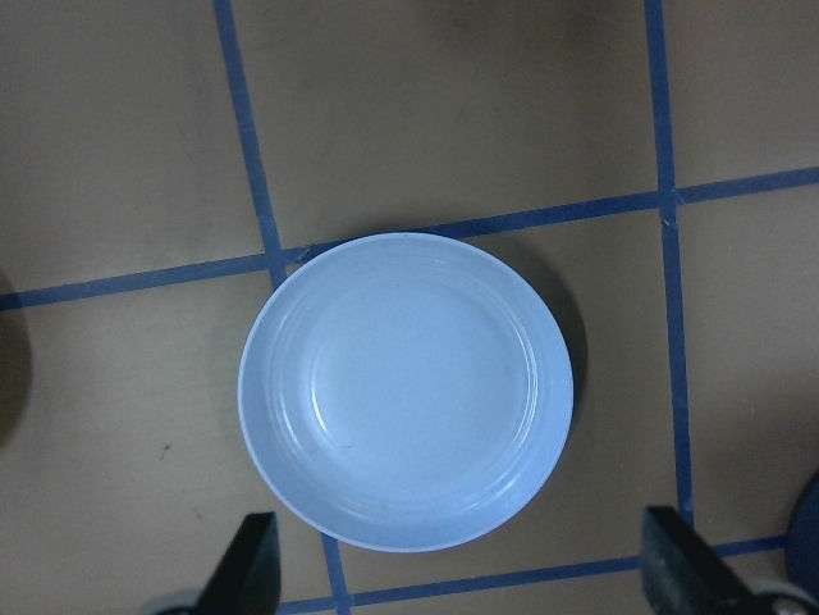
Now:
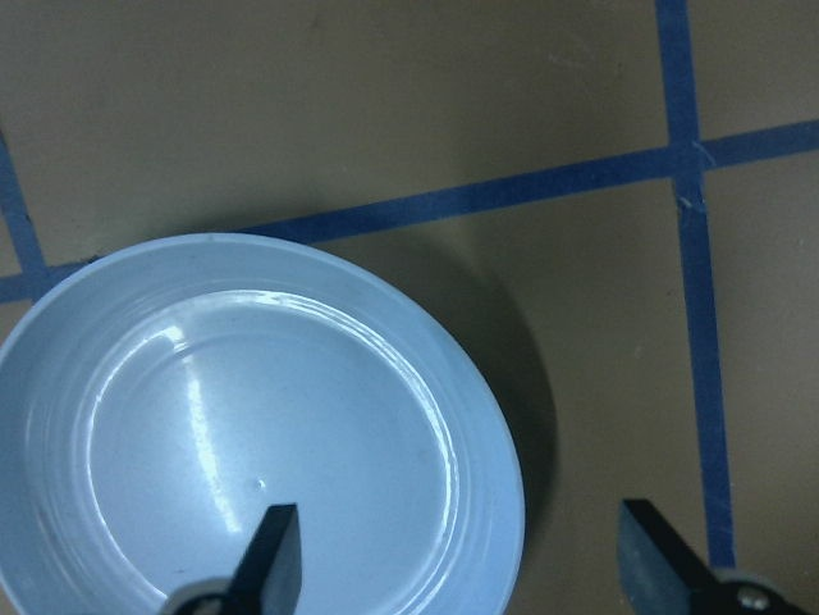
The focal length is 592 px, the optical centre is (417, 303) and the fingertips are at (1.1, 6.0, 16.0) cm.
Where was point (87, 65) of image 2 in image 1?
[318, 129]
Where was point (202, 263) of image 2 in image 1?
[388, 250]
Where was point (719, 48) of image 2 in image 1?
[688, 135]
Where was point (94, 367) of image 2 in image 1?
[312, 313]
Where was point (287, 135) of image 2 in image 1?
[439, 174]
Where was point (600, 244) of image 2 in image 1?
[616, 246]
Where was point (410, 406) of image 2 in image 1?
[502, 339]
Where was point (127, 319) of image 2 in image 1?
[334, 284]
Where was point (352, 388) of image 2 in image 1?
[469, 328]
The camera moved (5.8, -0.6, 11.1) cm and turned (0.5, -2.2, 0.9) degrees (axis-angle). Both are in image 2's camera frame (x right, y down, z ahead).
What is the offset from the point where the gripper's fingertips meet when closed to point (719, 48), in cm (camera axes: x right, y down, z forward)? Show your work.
In image 1: (688, 135)
Lens distortion: small
Without the rotation = (688, 135) rotated by (-0.5, 2.2, -0.9) degrees = (713, 133)
Parallax in y = 133 - 48 = 85 px
Pixels from centre = 133 - 303 = -170 px
Depth = (focal length * move down - pixels from centre * move ahead) / parallax = (592 * (-0.6) - (-170) * 11.1) / 85 = (-355.2 - (-1887)) / 85 = 1531.8 / 85 = 18.0 cm
Right of the camera = (x - centre x) * depth / focal length = (719 - 417) * 18.0 / 592 = 9.2 cm
Down from the camera = (y - centre y) * depth / focal length = (48 - 303) * 18.0 / 592 = -7.8 cm
From the fingertips = (right, down, depth) - fingertips = (9.2, -7.8, 18.0) - (1.1, 6.0, 16.0) = (8.1, -13.8, 2.0) cm
Between the fingers? no
